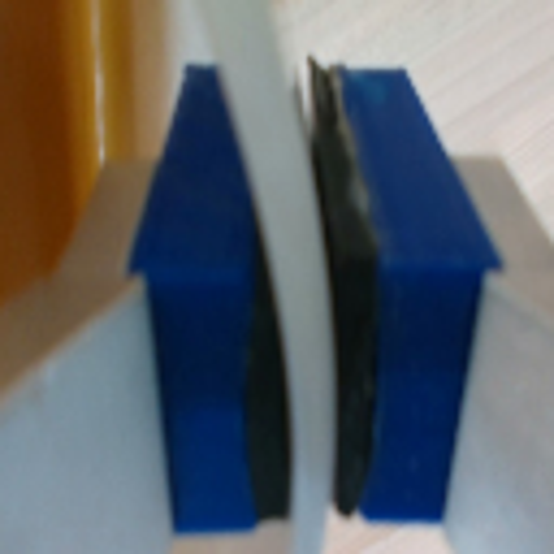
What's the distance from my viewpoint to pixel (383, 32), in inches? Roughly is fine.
about 8 in
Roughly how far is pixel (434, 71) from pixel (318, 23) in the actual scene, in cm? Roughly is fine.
about 5 cm
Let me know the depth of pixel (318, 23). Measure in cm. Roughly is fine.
about 20 cm
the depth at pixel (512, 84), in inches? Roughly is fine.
about 9 in
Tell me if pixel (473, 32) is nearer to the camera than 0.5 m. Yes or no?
yes
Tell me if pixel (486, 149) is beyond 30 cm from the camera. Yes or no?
no
